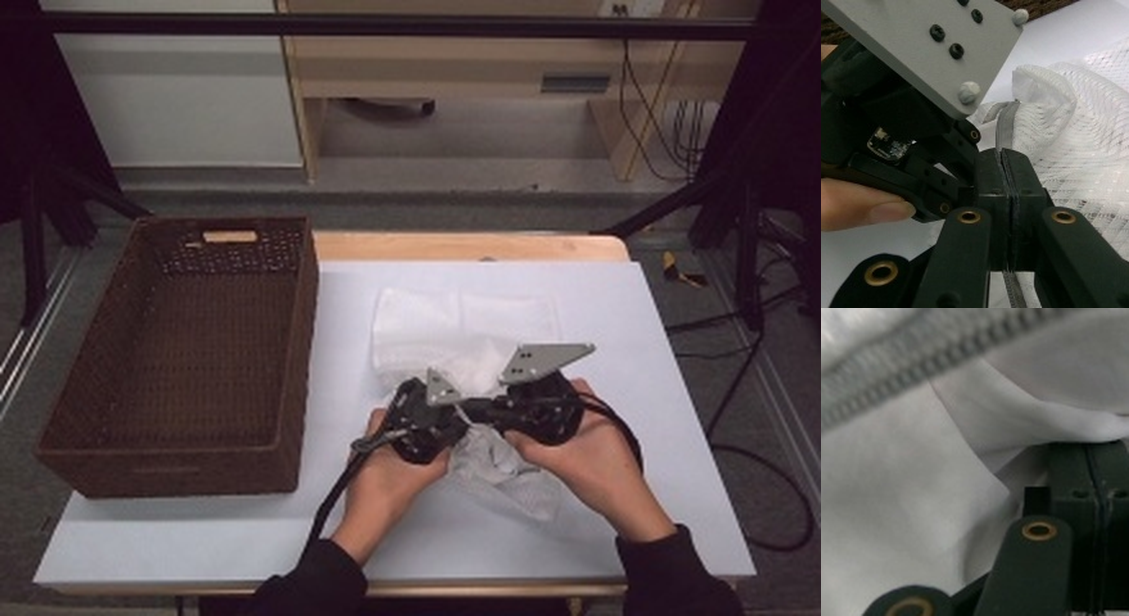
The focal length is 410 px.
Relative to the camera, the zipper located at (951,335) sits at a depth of 3.2 inches.
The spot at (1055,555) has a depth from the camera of 2.5 inches.
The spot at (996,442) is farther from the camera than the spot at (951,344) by 1.1 inches.
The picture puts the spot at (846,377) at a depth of 3.7 inches.
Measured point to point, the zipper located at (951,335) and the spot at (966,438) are 1.4 inches apart.
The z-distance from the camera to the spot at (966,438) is 4.5 inches.
